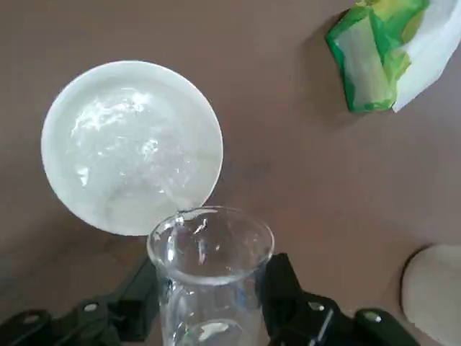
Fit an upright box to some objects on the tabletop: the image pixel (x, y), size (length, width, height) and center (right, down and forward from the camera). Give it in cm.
1. white round object: [127, 146]; [11.4, 11.0, 4.9]; [-7.1, -1.9, 21.1] cm

